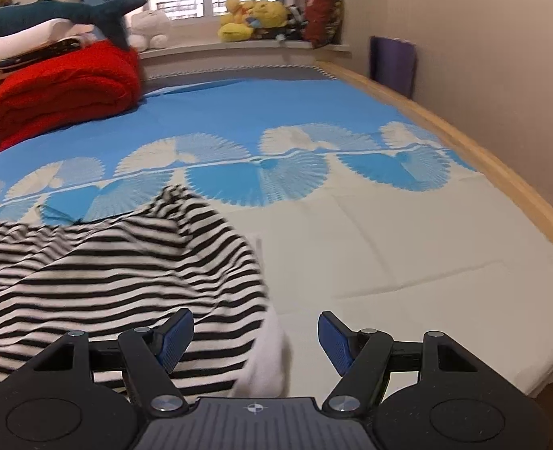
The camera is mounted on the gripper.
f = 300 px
In camera coordinates, the red folded blanket at pixel 62,92 has a depth of twenty-seven inches.
The surface at 396,381 and the surface at 285,247 are eight inches apart.
The z-distance from the camera to the surface at 396,381 is eight inches.
